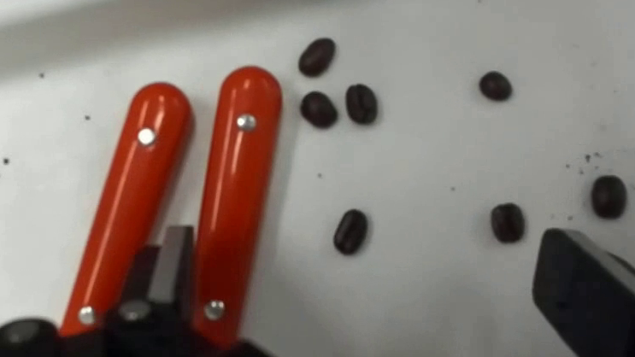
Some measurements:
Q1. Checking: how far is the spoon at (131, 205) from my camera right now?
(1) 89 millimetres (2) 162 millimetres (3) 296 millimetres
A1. (2) 162 millimetres

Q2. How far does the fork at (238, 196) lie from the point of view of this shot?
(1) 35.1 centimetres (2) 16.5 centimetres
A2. (2) 16.5 centimetres

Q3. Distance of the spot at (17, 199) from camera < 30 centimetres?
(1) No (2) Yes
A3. (2) Yes

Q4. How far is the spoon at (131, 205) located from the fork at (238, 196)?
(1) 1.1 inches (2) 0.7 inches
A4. (1) 1.1 inches

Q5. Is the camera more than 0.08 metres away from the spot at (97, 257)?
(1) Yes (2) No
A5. (1) Yes

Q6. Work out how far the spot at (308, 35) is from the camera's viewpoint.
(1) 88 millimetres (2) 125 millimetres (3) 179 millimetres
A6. (3) 179 millimetres

